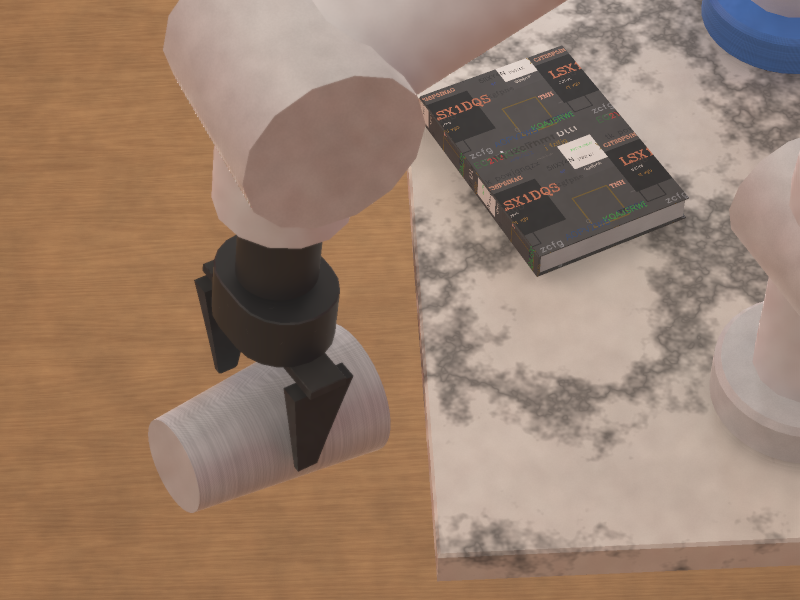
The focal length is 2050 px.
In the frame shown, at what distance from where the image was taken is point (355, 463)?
216.8cm

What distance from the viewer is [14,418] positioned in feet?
7.243

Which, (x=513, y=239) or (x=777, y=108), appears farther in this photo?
(x=777, y=108)

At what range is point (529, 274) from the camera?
55.14 inches

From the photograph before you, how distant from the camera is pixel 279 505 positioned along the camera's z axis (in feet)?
6.998

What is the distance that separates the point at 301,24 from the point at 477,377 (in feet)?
1.612

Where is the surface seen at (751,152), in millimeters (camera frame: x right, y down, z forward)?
(253, -106, 1476)

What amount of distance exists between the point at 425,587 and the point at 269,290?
1.118 m

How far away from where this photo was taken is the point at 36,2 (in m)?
2.646

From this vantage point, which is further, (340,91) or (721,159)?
(721,159)

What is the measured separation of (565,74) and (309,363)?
545mm

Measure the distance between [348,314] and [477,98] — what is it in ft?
2.765

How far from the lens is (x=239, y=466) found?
1059 millimetres

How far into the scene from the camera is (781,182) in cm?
119.9

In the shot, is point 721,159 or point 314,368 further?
point 721,159

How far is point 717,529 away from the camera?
126.4cm

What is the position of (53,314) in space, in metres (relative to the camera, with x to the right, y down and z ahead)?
(-0.389, 0.016, 2.303)
